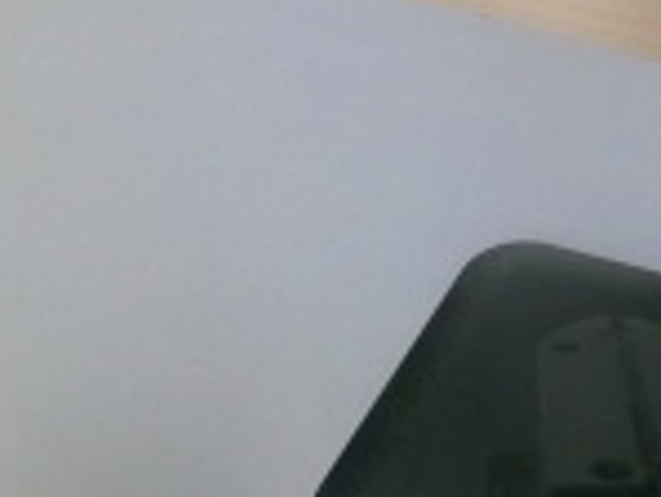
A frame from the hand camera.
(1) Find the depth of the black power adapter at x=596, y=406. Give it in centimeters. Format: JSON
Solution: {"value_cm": 8.8}
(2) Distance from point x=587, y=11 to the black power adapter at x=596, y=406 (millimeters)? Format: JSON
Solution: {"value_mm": 275}
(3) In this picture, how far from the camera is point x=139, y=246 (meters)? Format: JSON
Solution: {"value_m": 0.245}
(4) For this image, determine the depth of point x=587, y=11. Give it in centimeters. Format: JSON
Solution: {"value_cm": 33.6}
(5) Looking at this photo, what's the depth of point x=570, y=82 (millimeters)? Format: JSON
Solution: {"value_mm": 272}
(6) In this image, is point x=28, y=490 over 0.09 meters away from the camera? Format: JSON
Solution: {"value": true}
